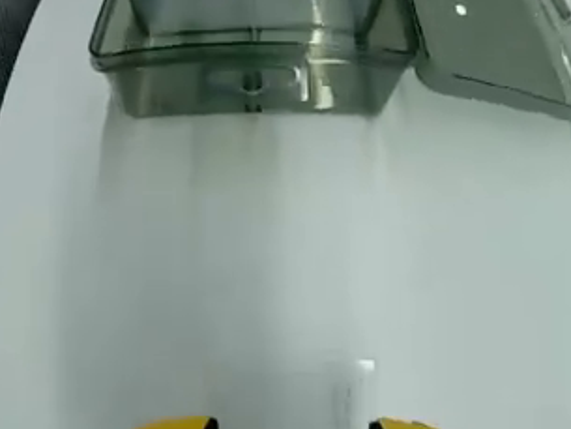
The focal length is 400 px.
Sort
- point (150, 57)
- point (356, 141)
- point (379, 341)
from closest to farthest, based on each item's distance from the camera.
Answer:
1. point (150, 57)
2. point (379, 341)
3. point (356, 141)

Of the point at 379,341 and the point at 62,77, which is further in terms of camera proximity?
the point at 62,77

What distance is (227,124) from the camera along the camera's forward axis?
16.2 centimetres

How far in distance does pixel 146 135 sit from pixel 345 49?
8.9cm

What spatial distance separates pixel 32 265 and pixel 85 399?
0.06 m

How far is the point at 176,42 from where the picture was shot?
0.17 m

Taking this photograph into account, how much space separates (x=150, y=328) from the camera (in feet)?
0.45

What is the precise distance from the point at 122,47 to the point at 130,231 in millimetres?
73

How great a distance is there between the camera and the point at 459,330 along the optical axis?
142 millimetres

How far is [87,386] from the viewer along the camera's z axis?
12.9 centimetres

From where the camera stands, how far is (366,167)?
159 mm

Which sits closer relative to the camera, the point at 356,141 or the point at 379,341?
the point at 379,341

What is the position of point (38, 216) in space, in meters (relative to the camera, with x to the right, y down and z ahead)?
(-0.106, -0.001, 0.147)

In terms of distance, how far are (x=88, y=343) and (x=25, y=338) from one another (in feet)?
0.10

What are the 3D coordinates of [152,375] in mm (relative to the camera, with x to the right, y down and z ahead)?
(-50, 59, 132)

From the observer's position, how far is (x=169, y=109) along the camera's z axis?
6.05 inches

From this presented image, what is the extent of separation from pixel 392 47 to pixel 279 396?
5.44 inches

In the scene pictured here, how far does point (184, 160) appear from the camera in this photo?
0.514 ft

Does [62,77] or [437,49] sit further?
[62,77]

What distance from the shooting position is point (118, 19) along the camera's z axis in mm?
133

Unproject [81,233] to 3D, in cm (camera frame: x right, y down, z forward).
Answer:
(-8.3, 0.6, 14.6)

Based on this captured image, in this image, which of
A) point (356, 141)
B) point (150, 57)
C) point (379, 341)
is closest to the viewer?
point (150, 57)

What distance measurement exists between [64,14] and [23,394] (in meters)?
0.20
